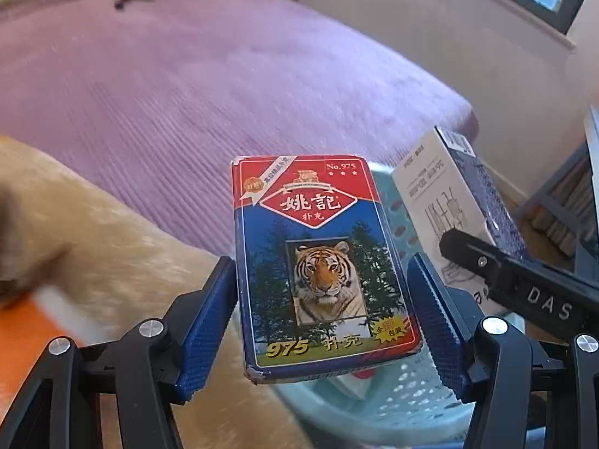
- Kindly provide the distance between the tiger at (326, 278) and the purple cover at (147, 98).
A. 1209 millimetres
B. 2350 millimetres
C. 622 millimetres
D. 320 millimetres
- C
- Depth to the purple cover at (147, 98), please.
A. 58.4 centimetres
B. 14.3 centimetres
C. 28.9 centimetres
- A
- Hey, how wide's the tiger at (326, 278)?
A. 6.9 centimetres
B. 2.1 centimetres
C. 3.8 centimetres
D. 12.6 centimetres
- B
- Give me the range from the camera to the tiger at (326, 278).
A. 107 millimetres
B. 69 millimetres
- A
